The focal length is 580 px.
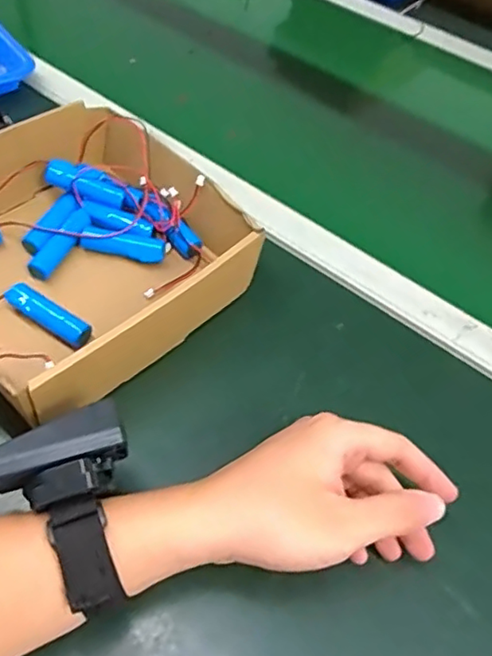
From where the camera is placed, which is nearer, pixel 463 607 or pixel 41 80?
pixel 463 607

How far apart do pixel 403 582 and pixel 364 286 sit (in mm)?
219

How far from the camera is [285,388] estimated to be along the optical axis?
42.2 centimetres

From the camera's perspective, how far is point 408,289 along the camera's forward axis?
1.602 ft

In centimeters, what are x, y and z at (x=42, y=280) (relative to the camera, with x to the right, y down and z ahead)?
(-15.7, -3.7, 44.2)

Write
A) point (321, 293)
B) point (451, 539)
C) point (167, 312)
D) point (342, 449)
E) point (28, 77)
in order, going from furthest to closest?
point (28, 77) → point (321, 293) → point (167, 312) → point (451, 539) → point (342, 449)

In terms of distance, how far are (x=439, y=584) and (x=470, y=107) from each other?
797 mm

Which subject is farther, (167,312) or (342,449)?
(167,312)

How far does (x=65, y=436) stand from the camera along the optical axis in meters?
0.304

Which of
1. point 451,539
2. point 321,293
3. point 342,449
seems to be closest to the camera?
point 342,449

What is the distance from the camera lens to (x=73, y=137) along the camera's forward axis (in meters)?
0.476

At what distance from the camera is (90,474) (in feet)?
0.956

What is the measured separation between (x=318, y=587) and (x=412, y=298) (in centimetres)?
23.7

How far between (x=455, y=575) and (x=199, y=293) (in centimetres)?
24.1

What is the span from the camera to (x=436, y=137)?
0.846 metres

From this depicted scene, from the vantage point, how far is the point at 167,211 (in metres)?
0.477

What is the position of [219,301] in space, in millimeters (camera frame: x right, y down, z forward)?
(-21, -22, 446)

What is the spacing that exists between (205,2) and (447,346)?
0.804m

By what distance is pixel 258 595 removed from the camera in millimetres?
338

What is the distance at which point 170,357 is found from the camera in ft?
1.376

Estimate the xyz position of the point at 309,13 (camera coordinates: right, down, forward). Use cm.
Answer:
(10.7, -53.0, 94.1)

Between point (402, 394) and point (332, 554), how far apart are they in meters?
0.161

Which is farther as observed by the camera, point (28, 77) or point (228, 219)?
point (28, 77)
